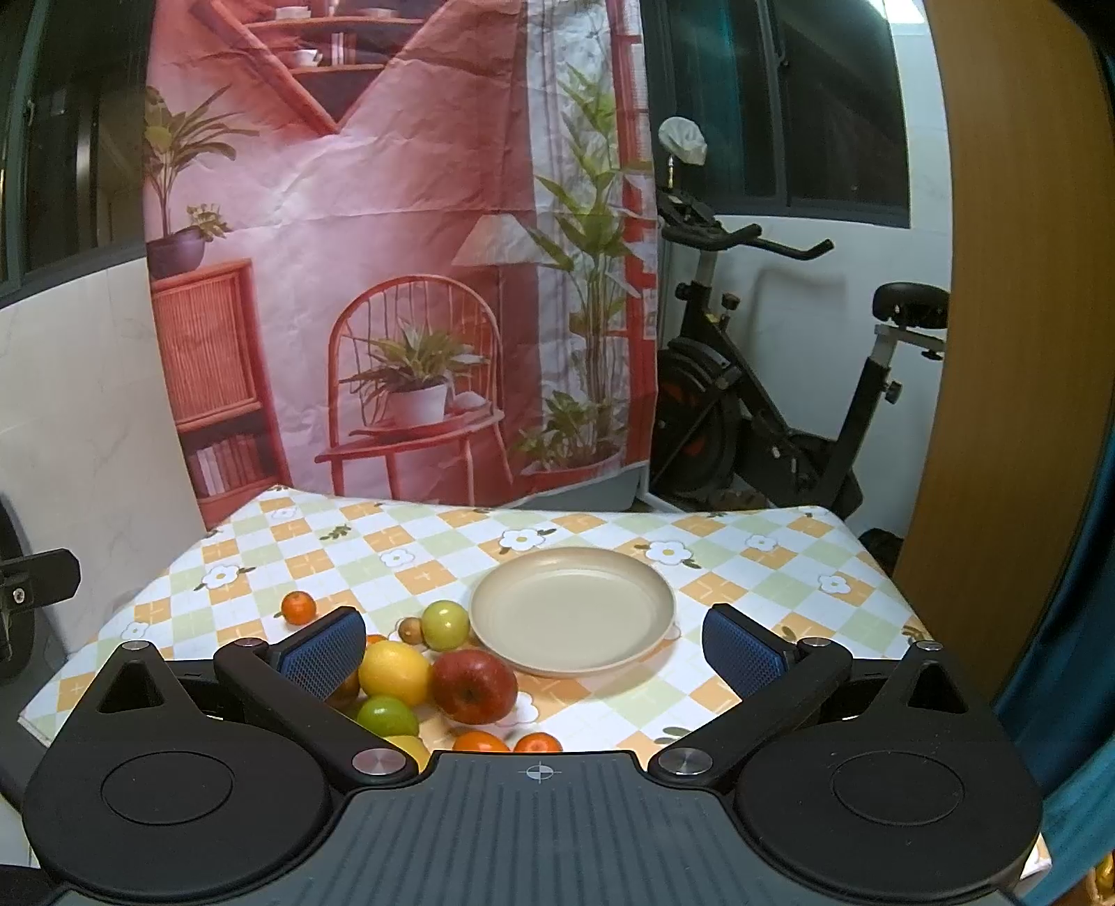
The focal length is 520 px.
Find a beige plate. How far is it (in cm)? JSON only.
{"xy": [563, 611], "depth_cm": 50.0}
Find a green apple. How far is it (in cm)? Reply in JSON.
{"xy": [443, 621], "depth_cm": 44.5}
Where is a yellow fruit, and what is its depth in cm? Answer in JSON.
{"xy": [392, 668], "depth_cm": 37.7}
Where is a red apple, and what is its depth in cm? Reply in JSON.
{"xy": [474, 687], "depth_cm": 36.2}
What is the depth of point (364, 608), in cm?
51.8
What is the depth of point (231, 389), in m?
0.876
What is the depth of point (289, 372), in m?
0.935
